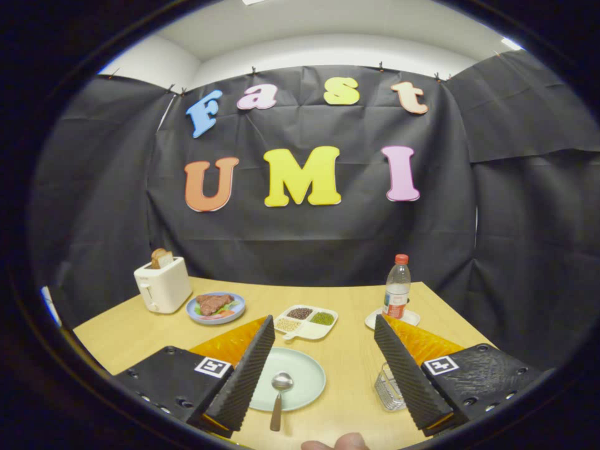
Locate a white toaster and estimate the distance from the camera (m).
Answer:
(162,284), 0.467 m

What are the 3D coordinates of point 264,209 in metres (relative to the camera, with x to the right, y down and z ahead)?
(-0.165, -0.080, 0.911)

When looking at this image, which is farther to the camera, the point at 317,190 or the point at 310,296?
the point at 317,190

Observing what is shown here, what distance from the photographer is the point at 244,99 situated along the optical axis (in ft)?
2.95

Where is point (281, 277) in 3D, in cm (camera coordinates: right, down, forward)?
(-9.2, 28.2, 91.6)

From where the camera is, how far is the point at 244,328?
0.12m

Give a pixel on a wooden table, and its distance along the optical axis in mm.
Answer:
(349, 300), 620 mm

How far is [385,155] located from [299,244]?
2.043 ft

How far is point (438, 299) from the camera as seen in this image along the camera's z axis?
517 mm

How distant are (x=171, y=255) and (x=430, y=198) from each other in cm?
112.5

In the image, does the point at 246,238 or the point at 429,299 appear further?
the point at 246,238

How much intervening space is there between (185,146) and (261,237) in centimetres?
77.5

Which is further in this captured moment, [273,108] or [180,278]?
[273,108]

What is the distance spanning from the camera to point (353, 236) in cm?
87.0

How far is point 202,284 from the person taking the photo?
77.0 centimetres

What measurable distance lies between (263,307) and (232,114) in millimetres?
1083

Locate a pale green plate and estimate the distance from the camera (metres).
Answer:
[305,374], 0.275 metres

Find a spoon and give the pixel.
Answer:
(280,384)

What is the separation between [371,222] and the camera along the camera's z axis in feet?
2.81

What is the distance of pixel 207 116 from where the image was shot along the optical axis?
3.047ft

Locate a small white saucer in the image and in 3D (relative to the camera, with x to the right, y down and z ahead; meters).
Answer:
[412, 319], at (0.297, 0.297, 0.427)

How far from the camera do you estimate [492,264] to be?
58.8cm

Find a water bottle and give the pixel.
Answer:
(397,289)
